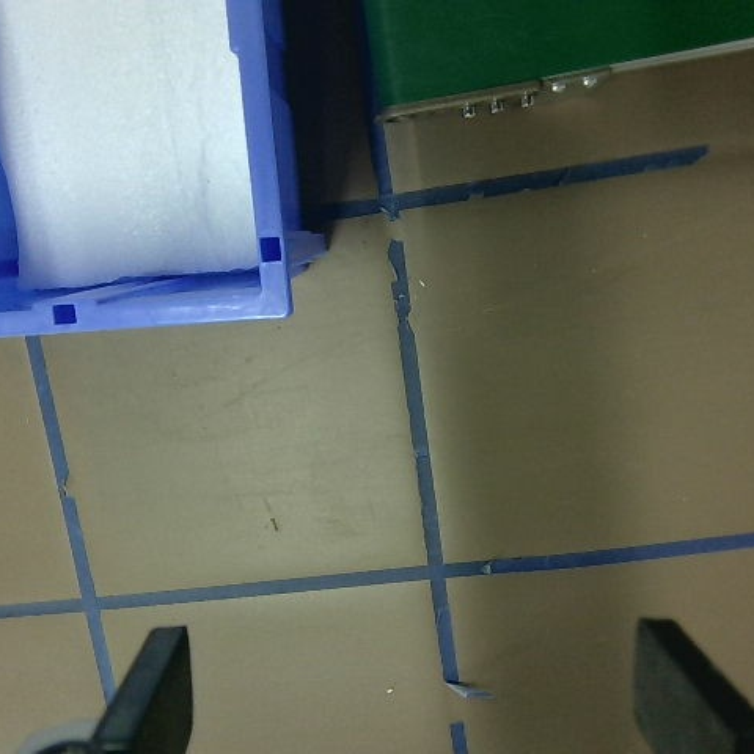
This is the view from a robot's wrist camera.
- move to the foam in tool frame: left by 5.6 inches, up by 7.0 inches, forward by 10.2 inches
